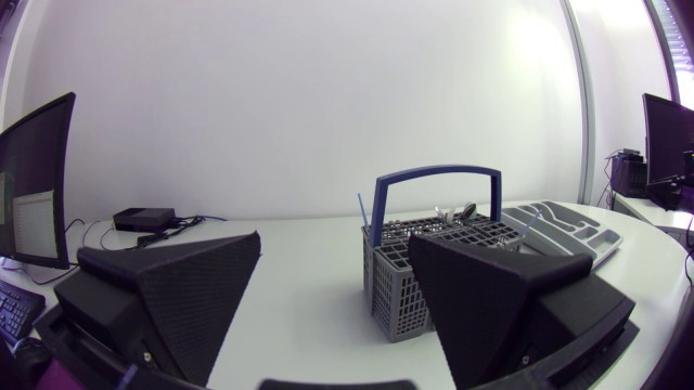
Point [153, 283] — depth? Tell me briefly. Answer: The distance between the lens and point [153, 283] is 1.6 in.
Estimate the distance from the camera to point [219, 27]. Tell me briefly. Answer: Along the camera's viewing axis, point [219, 27] is 26.9 in out.
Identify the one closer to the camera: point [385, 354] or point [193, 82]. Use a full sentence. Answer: Looking at point [385, 354] and point [193, 82], the camera sits closer to point [385, 354].
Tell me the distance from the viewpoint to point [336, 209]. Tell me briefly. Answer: The distance between the lens and point [336, 209] is 32.1 in.
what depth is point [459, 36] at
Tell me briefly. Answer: The range from the camera to point [459, 36] is 29.5 in.
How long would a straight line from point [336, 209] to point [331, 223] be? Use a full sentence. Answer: Measured in 3D, the distance from point [336, 209] to point [331, 223] is 3.3 in.
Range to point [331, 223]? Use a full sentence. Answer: As far as I can tell, point [331, 223] is 29.1 in from the camera.
